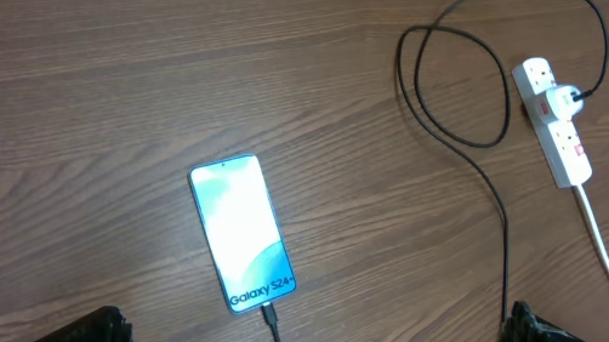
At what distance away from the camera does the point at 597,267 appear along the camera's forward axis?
0.59 m

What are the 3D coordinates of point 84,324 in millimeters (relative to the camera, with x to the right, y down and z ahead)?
(-46, 32, 82)

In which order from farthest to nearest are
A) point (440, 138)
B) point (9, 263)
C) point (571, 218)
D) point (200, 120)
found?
point (571, 218)
point (440, 138)
point (200, 120)
point (9, 263)

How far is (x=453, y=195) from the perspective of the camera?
52.7 cm

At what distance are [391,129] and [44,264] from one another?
40.9 centimetres

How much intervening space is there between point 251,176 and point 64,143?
0.18 meters

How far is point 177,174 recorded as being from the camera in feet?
1.37

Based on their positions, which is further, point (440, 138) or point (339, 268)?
point (440, 138)

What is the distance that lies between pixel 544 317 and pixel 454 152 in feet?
0.88

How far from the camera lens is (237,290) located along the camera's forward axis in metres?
0.40

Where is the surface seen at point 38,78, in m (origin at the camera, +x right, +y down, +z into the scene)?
(-0.260, -0.090, 0.398)

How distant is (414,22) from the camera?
57.5 cm

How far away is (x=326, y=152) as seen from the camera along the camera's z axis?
480mm

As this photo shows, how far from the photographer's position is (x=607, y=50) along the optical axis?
68.3cm

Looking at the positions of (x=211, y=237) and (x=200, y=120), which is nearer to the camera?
(x=211, y=237)

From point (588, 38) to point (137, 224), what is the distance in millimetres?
813

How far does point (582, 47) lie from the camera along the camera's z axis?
695 mm

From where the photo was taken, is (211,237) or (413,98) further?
(413,98)

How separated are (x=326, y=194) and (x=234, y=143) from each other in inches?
4.78

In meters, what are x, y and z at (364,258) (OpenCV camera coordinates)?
(0.072, 0.105, 0.465)

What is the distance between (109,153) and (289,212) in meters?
0.19

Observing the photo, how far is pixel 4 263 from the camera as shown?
0.35m

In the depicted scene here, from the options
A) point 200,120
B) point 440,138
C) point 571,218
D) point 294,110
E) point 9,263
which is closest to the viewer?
point 9,263
